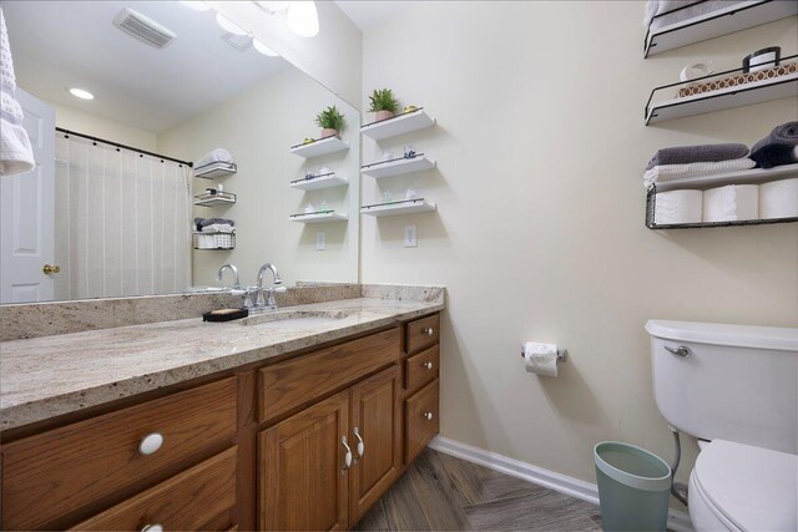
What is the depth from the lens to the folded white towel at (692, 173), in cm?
105.9
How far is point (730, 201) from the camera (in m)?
1.031
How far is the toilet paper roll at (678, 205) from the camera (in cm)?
110.2
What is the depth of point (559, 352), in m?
1.419
